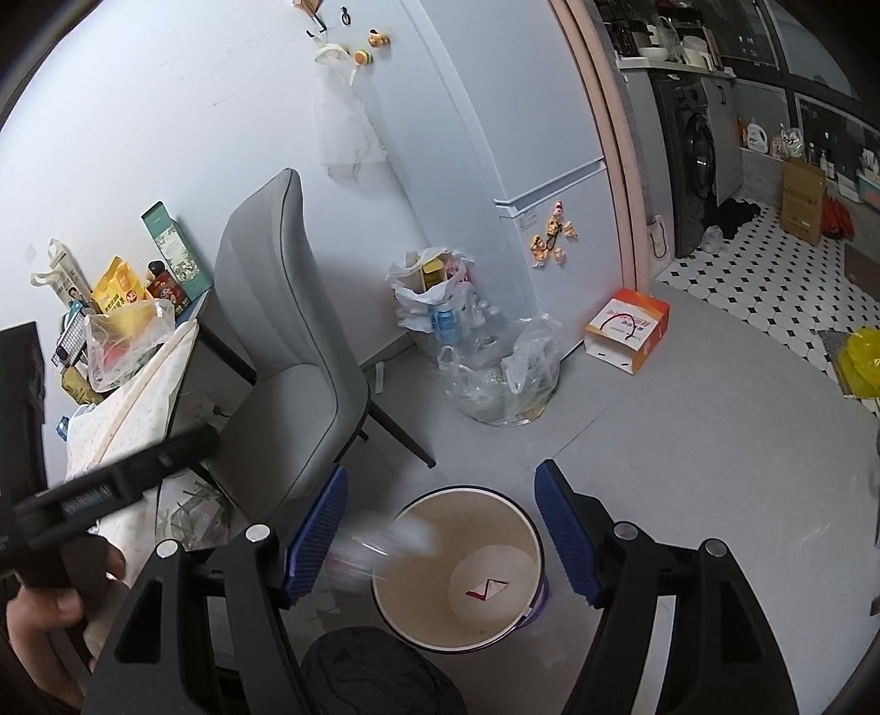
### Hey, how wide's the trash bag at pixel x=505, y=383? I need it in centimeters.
33.7

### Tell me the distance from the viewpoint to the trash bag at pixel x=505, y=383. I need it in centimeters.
88.8

